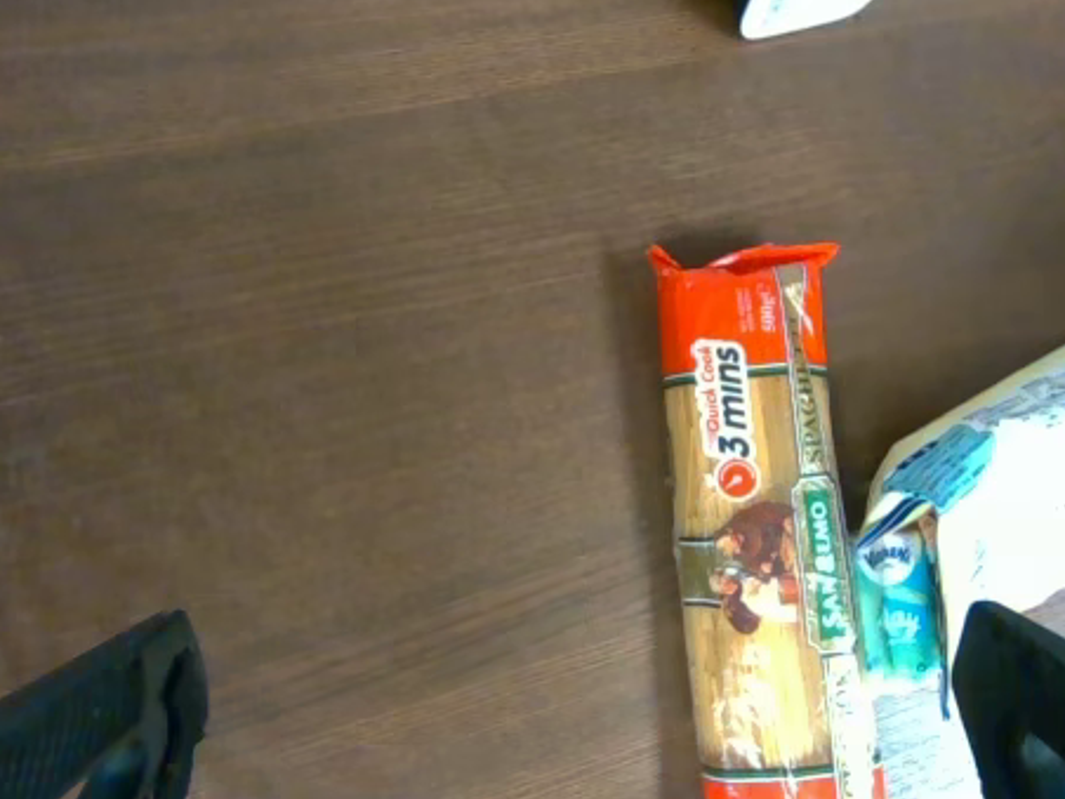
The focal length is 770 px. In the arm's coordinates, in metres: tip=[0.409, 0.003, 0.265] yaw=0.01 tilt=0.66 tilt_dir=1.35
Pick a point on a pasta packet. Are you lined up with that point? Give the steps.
Pasta packet: pixel (783, 708)
Going straight down, the gripper lands at: (482, 554)
Offset right in the image ≈ 0.135 m
Offset up in the image ≈ -0.067 m
Image right, in the arm's axes = (cos(yaw), sin(yaw)) = (cos(0.01), sin(0.01)) = (1.000, 0.010)
Image up, in the arm's axes = (-sin(yaw), cos(yaw)) = (-0.010, 1.000)
Move = offset right × image right + offset up × image up = 0.135 × (1.000, 0.010) + (-0.067) × (-0.010, 1.000) = (0.136, -0.066) m
Goal = tip + move = (0.409, 0.003) + (0.136, -0.066) = (0.545, -0.063) m
Length of the move = √(0.136² + (-0.066)²) = 0.151 m
Lined up (within 0.02 m)? 0.151 ≥ 0.02, so no
